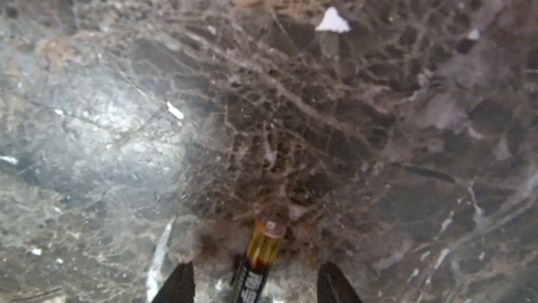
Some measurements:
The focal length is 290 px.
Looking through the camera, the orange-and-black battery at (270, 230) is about ninety-seven millimetres away.
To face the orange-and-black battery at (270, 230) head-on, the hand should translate seven millimetres right and eleven millimetres up.
